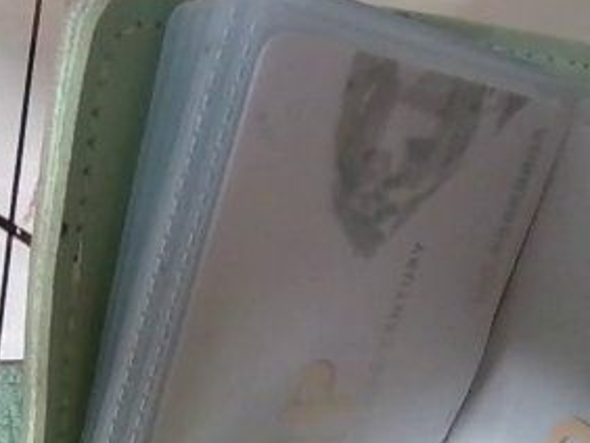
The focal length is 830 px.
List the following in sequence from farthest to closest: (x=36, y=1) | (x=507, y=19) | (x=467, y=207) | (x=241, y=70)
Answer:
(x=36, y=1), (x=507, y=19), (x=467, y=207), (x=241, y=70)

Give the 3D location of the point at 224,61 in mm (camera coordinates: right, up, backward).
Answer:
(-6, 14, -75)

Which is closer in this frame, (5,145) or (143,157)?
(143,157)

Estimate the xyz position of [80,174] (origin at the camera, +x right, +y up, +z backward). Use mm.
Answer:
(-21, 5, -80)

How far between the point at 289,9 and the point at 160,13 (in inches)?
0.51

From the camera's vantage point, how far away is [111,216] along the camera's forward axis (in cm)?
8.3

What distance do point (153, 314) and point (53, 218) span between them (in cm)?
1.4

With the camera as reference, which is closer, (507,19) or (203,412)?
(203,412)

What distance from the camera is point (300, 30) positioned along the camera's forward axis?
0.077m

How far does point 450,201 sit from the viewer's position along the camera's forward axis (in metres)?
0.104

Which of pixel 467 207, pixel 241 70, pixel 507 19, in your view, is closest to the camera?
pixel 241 70

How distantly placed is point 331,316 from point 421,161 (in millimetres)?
21

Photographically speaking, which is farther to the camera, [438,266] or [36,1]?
[36,1]

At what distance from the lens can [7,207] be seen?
257mm

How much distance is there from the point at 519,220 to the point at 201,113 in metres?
0.057

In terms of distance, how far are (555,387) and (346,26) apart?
0.064 metres

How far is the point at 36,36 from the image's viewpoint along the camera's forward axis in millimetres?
244

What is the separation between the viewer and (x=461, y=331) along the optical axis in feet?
0.385

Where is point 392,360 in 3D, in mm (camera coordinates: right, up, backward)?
(13, -18, -109)

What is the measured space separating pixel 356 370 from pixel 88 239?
0.131 feet

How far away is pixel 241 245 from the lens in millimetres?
83

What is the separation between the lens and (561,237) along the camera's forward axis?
11.8 cm

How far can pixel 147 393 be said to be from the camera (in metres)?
0.084
